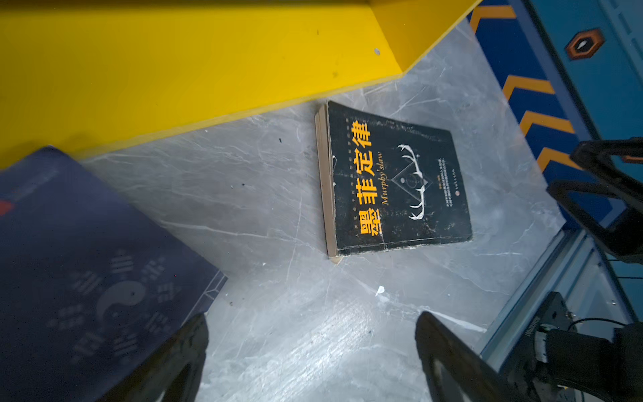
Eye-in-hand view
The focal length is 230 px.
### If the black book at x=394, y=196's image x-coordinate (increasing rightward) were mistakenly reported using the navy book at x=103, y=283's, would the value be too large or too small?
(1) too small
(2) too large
1

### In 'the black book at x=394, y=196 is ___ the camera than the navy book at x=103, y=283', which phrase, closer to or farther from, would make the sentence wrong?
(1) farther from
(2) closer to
2

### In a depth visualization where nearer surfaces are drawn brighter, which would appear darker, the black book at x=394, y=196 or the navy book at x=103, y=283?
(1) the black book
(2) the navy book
1

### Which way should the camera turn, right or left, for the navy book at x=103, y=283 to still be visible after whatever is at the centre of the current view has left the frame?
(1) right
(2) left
2

